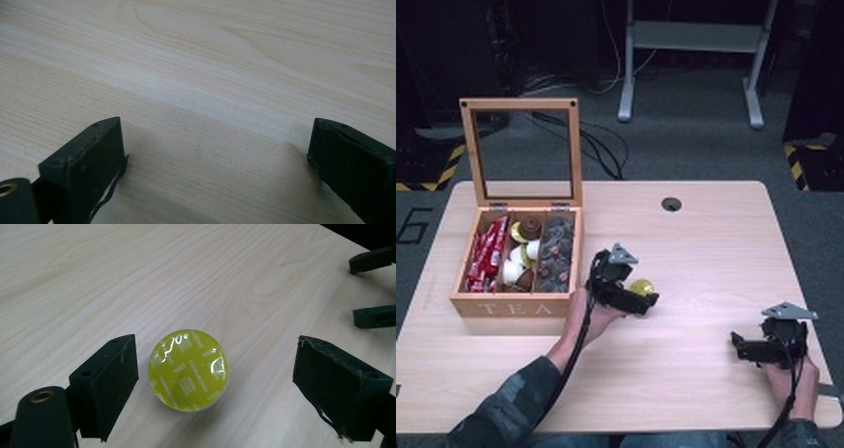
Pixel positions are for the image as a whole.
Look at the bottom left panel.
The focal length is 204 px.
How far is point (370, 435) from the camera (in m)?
0.07
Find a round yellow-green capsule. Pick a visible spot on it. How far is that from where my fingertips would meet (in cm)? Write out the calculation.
Where the fingertips would meet: pixel (215, 349), depth ≈ 11.4 cm
Round yellow-green capsule: pixel (189, 369), depth ≈ 13.1 cm
Forward = object depth - fingertip depth = 13.1 - 11.4 = 1.7 cm
Right of the fingertips ≈ -1.5 cm
Down from the fingertips ≈ 1.4 cm
Distance = sqrt(forward^2 + right^2 + down^2) = sqrt(1.7^2 + (-1.5)^2 + 1.4^2) = 2.7 cm
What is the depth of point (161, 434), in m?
0.14
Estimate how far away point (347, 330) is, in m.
0.22
